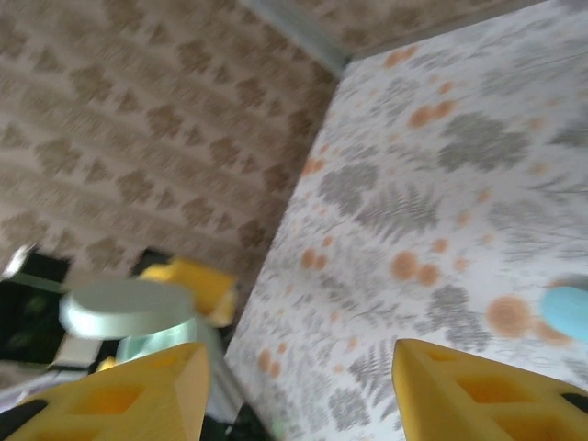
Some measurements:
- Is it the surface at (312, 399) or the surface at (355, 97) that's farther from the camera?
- the surface at (355, 97)
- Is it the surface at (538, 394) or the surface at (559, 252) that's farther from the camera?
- the surface at (559, 252)
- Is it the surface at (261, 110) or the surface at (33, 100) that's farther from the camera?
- the surface at (261, 110)
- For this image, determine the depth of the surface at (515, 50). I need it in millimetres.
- 462 millimetres
